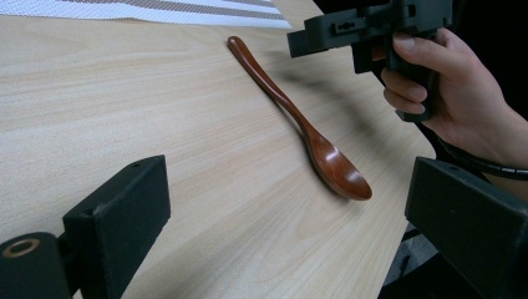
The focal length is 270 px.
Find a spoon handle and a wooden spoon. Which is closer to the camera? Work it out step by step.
Spoon handle: at (237, 46), depth ~ 23.8 cm
Wooden spoon: at (340, 175), depth ~ 21.1 cm
Depths: 21.1 < 23.8
Closer to the camera: wooden spoon
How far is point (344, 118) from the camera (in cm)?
29.9
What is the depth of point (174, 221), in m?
0.135
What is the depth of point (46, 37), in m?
0.147
